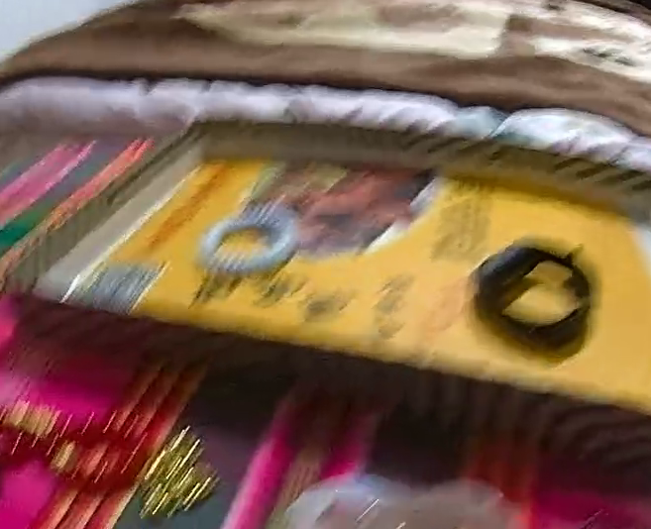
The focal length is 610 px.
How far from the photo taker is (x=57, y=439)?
210 millimetres

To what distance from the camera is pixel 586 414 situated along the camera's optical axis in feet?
0.63

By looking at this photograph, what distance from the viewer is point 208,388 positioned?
0.24 metres

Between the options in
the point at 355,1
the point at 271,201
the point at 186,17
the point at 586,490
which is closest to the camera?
the point at 586,490

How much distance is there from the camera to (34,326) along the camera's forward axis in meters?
0.26

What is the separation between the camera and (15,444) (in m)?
0.21

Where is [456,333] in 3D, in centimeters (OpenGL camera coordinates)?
(5.8, -2.8, -26.3)

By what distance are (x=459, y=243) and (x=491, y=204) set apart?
0.06 meters

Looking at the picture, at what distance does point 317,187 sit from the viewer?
15.31 inches

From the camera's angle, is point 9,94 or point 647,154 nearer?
point 647,154

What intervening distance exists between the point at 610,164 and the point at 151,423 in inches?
12.62

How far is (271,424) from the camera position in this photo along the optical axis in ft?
0.74

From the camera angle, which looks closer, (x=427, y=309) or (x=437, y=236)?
(x=427, y=309)

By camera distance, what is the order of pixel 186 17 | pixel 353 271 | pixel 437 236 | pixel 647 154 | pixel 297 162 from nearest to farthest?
pixel 353 271 → pixel 437 236 → pixel 297 162 → pixel 647 154 → pixel 186 17

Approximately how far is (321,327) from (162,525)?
4.49 inches

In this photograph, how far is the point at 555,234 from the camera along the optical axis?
341mm

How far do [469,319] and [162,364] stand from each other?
0.452 ft

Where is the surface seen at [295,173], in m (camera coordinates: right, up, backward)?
(-0.018, 0.061, -0.410)

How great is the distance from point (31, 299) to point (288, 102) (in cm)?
52.9

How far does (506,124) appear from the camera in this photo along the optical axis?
0.66 m

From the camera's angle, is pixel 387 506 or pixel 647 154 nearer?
pixel 387 506

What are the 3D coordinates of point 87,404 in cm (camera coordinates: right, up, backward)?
(-9.9, -5.7, -23.5)

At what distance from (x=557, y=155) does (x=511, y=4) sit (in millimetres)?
1300
